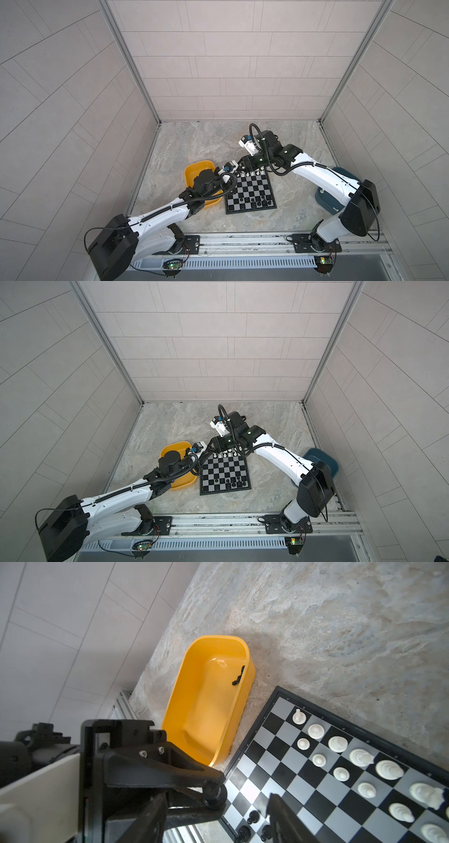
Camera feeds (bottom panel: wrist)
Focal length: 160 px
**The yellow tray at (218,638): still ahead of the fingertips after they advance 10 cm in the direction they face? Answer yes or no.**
Yes.

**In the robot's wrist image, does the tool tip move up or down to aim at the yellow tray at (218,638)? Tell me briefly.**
Up, in its own frame.

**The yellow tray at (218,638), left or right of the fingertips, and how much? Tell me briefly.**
Approximately 0.9 cm right.

